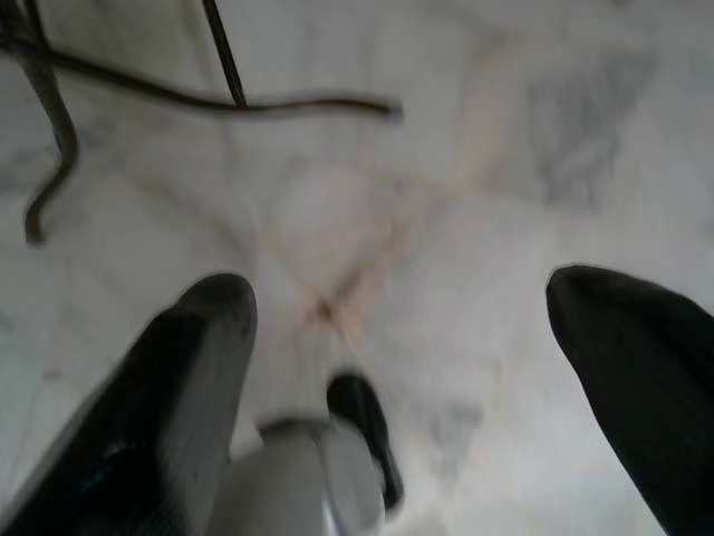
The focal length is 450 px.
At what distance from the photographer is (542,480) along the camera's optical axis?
1.923 feet

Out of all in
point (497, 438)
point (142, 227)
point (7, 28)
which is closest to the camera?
point (7, 28)

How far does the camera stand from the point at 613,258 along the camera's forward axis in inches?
23.98

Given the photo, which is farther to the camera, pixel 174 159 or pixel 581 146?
pixel 174 159

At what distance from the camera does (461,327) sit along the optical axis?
2.044 feet

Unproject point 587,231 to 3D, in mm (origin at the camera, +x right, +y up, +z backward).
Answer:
(318, 48, -619)

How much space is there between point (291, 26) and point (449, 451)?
765 mm

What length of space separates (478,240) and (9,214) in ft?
2.879

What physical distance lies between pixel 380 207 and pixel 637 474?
1.952 ft

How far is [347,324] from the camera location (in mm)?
646

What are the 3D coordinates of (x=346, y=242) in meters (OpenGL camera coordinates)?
(-0.016, 0.034, -0.662)

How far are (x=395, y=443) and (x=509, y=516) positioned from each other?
0.563ft

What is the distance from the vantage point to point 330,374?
2.104 ft

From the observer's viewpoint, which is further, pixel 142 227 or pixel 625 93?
pixel 142 227

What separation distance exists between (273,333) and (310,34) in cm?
54.1

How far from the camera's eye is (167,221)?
788 millimetres

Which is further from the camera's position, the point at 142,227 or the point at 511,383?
the point at 142,227

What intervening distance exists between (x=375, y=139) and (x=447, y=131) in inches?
4.30

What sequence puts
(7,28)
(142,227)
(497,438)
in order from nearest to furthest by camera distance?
1. (7,28)
2. (497,438)
3. (142,227)

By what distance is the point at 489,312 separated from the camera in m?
0.620

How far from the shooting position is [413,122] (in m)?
0.683

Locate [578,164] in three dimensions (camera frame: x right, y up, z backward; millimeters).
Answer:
(314, 144, -634)

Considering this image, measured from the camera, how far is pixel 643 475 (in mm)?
78
